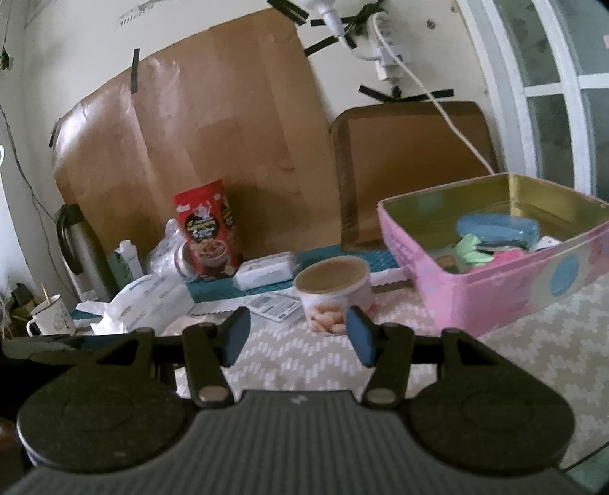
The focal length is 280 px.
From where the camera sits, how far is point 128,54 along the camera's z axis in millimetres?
468

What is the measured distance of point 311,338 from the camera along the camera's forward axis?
28.0 centimetres

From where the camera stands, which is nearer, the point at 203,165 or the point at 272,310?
the point at 272,310

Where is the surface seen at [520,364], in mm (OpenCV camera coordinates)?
(173, 94, 156)

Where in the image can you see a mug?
[55,316]

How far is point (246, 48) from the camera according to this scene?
466mm

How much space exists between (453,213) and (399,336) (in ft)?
1.48

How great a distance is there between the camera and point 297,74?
1.591 ft

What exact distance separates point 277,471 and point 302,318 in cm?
28.9

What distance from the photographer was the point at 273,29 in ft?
1.48

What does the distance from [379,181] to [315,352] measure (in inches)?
15.13

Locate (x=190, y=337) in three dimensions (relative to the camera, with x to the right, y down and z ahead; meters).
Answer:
(-0.035, 0.029, 0.082)

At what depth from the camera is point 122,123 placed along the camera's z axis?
0.53 meters

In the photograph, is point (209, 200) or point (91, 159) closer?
point (209, 200)

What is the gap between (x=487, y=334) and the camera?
0.20 meters

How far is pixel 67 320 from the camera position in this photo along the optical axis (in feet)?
1.33

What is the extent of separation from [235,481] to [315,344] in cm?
24.6

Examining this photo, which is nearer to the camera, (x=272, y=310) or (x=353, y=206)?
(x=272, y=310)
